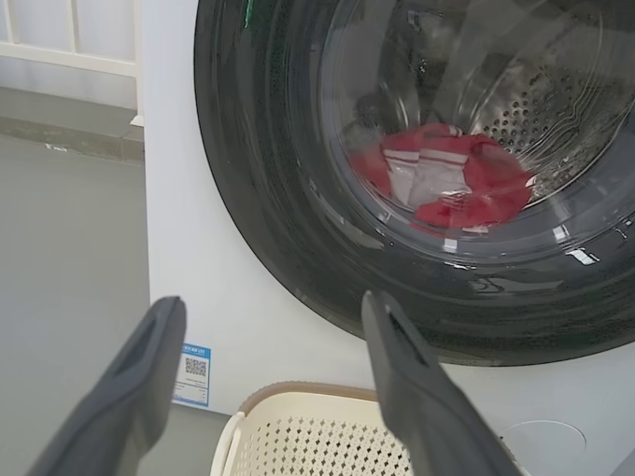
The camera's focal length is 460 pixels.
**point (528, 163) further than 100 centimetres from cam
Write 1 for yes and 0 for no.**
0

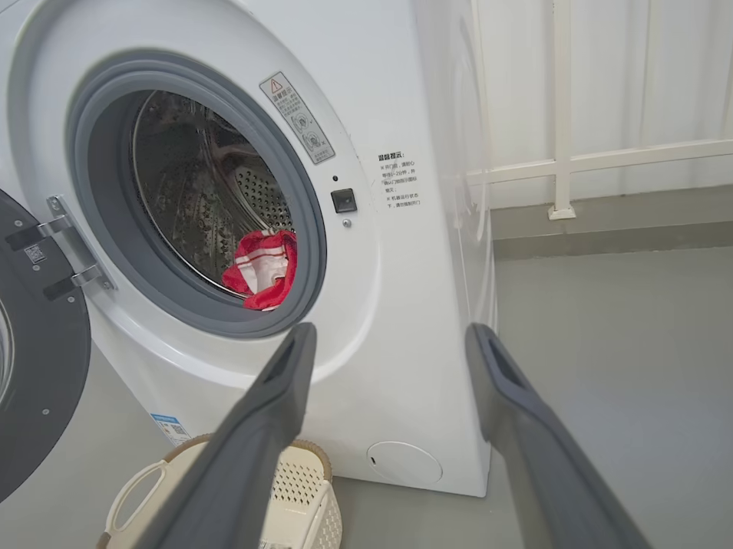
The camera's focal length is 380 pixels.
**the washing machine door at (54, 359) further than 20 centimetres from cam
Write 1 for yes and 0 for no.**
1

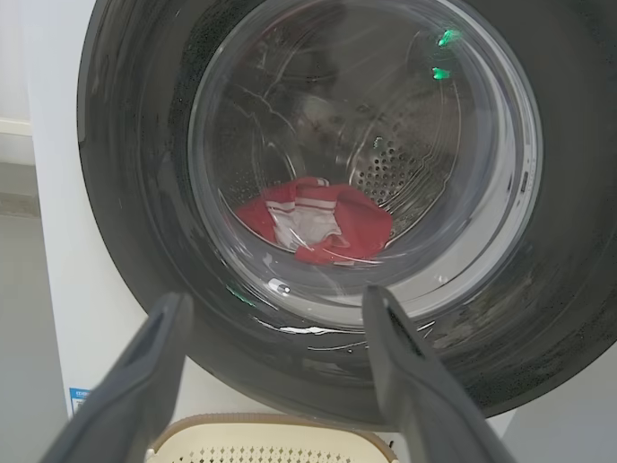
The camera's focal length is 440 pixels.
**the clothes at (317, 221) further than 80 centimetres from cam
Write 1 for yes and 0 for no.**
0

